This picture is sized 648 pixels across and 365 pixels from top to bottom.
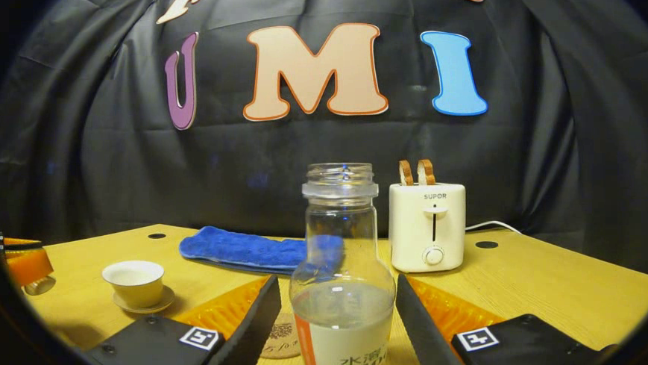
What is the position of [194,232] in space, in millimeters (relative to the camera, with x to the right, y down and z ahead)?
(-413, 174, 606)

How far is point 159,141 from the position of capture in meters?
0.575

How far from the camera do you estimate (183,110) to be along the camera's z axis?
1.799ft

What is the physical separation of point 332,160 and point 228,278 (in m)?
0.374

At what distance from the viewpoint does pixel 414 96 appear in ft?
1.574

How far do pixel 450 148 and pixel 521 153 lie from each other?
26.4 cm

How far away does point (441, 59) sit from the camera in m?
0.443

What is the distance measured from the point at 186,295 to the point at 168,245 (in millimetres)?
290

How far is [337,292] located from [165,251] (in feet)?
1.731

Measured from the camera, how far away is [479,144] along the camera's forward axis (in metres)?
0.476

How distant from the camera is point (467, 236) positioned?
49.7cm

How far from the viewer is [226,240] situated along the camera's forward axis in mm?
450

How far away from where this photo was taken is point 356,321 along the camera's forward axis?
3.83 inches

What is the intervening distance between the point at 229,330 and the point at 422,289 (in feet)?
0.360

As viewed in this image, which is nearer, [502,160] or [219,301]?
[219,301]

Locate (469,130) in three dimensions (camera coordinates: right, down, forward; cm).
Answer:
(36.9, -15.4, 47.4)

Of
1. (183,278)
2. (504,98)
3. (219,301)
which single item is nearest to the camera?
(219,301)

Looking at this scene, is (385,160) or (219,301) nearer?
(219,301)

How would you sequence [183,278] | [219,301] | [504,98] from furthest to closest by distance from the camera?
[504,98] > [183,278] > [219,301]

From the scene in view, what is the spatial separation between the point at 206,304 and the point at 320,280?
6.9cm

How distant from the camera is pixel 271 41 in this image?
0.475 m

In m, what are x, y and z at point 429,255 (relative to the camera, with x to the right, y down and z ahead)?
(0.175, 0.140, 0.331)

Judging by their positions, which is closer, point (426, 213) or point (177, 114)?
point (426, 213)
